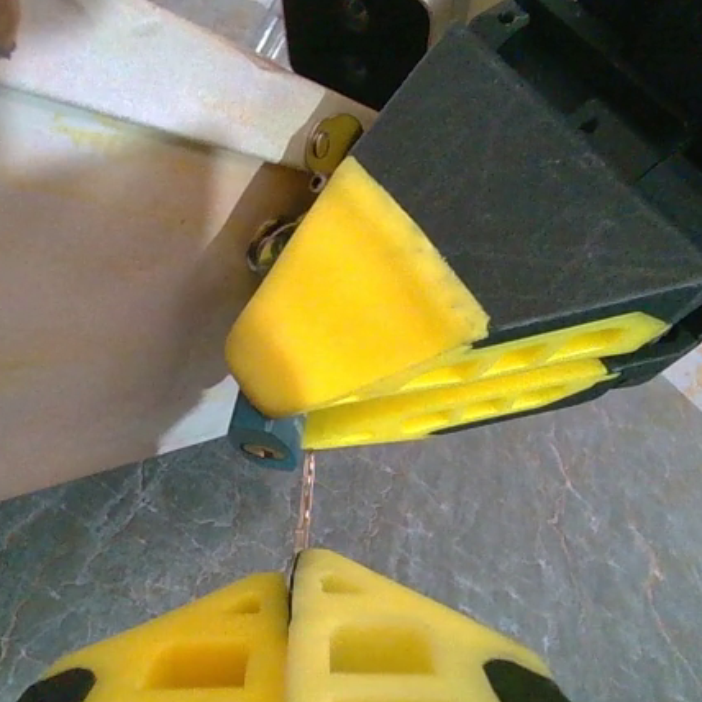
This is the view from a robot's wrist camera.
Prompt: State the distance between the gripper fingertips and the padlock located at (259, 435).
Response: 1.0 in in a straight line.

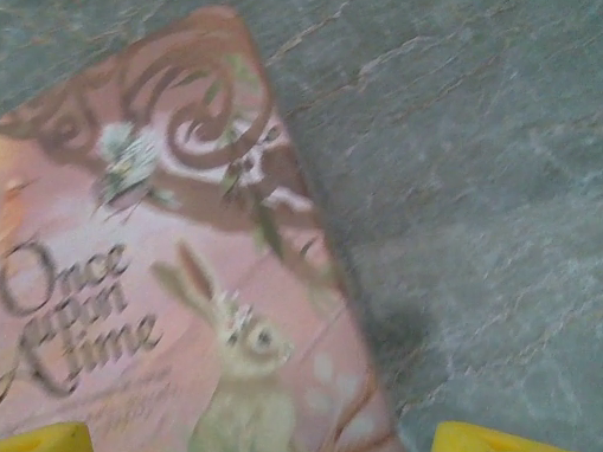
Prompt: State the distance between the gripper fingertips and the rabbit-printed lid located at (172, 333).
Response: 2.6 in in a straight line.

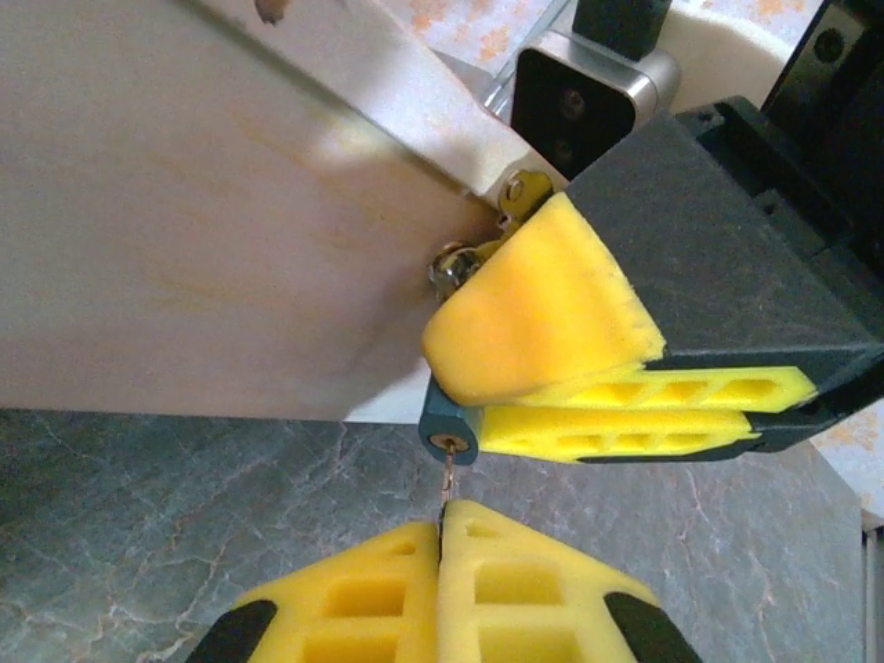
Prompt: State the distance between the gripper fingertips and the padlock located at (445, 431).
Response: 0.7 in in a straight line.

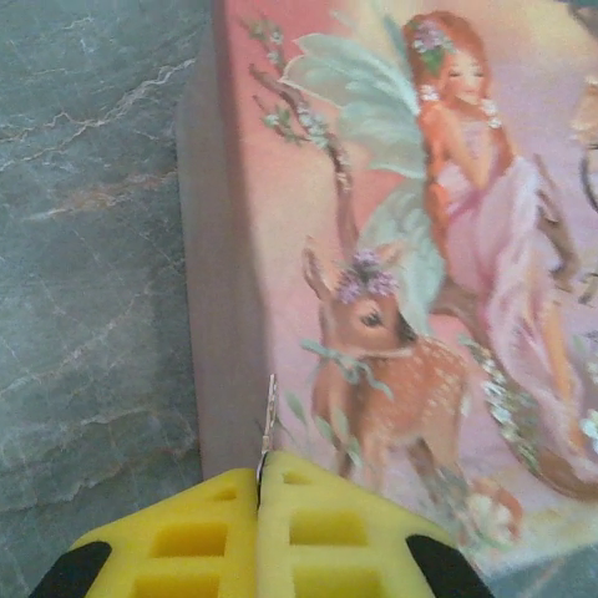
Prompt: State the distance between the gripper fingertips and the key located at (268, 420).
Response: 0.8 in in a straight line.

